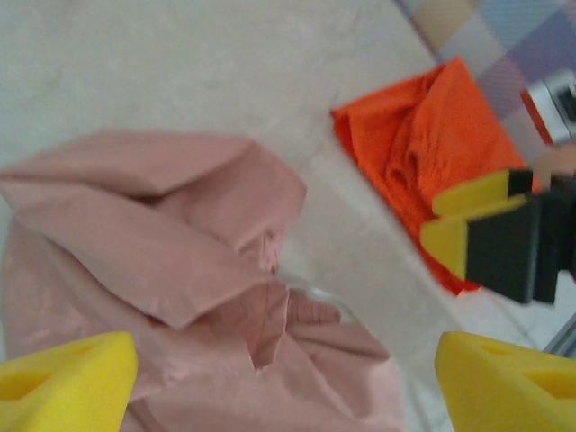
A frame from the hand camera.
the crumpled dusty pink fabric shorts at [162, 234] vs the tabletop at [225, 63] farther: the tabletop
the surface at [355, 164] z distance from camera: 48.1 centimeters
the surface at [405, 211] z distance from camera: 46.8 centimeters
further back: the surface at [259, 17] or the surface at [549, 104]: the surface at [259, 17]
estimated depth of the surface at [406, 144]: 47.0 centimeters
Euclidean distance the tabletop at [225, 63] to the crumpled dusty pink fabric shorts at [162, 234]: 29.8 centimeters
